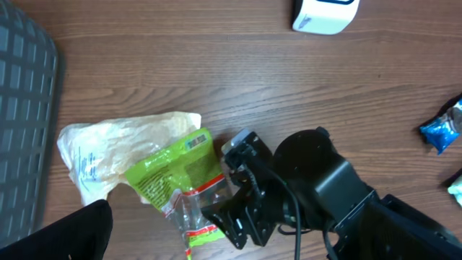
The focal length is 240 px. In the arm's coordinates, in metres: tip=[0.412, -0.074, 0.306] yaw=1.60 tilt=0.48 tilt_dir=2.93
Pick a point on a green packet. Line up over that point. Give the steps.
Green packet: at (177, 178)
Going straight down, the gripper lands at: (209, 152)
Offset right in the image ≈ -0.049 m
Offset up in the image ≈ -0.037 m
Image right, in the arm's axes = (cos(yaw), sin(yaw)) = (cos(1.60), sin(1.60)) = (-0.029, 1.000)
Image up, in the arm's axes = (-sin(yaw), cos(yaw)) = (-1.000, -0.029)
Move = offset right × image right + offset up × image up = -0.049 × (-0.029, 1.000) + (-0.037) × (-1.000, -0.029) = (0.038, -0.048) m
Target = tip + move = (0.412, -0.074) + (0.038, -0.048) = (0.450, -0.122) m
Length of the move = √(0.038² + (-0.048)²) = 0.061 m
Lined up before the move (within 0.02 m)? 0.061 ≥ 0.02, so no
